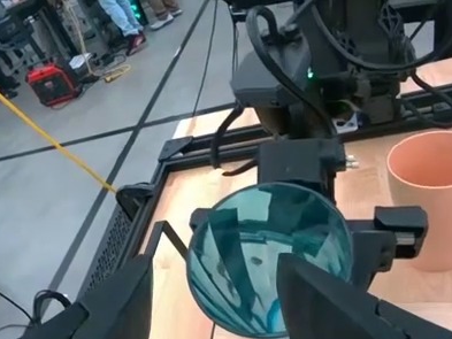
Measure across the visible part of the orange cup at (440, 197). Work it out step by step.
True span: about 13.9 cm
Endpoints: (440, 131), (440, 270)
Span in the image = 270 - 131 = 139 px
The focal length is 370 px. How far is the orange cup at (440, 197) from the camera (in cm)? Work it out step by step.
Depth = focal length * true span / span in the image = 370 * 13.9 / 139 = 37.0 cm
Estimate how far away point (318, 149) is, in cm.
25.9
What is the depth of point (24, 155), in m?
3.40
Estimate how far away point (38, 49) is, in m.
4.30
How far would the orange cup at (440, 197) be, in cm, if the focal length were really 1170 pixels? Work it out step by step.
Depth = focal length * true span / span in the image = 1170 * 13.9 / 139 = 117.0 cm
